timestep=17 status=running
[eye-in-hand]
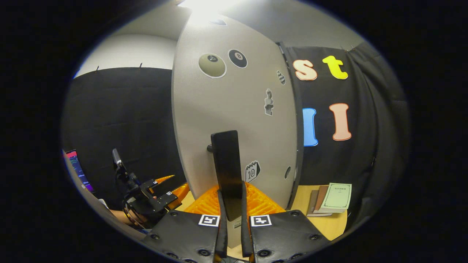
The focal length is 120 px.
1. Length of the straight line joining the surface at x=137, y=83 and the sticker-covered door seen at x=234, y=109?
880 mm
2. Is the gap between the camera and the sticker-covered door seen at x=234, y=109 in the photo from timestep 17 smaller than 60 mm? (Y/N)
N
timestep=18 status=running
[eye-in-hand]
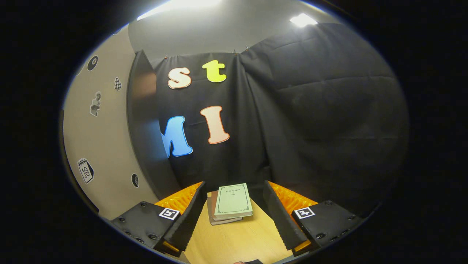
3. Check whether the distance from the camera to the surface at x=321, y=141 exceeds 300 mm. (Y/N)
Y
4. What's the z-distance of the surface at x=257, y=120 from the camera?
814 mm
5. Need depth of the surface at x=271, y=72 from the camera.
614 mm
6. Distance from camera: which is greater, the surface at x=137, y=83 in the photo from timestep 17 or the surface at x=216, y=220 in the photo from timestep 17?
The surface at x=137, y=83 in the photo from timestep 17
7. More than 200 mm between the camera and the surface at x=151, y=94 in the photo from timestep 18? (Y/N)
Y
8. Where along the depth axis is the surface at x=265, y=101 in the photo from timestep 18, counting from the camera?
720 mm
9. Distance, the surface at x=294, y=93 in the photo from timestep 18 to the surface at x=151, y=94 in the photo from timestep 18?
779 mm
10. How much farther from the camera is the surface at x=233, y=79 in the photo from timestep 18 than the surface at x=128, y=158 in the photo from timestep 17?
241 mm
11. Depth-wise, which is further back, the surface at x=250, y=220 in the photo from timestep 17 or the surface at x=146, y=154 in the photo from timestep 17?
The surface at x=146, y=154 in the photo from timestep 17
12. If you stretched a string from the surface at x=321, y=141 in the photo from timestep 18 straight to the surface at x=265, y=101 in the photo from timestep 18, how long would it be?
459 mm
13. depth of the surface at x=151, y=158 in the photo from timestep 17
683 mm
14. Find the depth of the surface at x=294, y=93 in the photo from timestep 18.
588 mm
